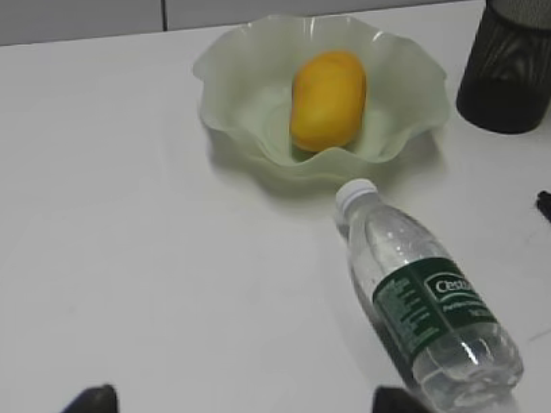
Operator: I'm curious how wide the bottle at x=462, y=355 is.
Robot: 55 mm.
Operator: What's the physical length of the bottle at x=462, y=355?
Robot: 175 mm.
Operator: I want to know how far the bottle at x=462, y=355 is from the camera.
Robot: 365 mm.
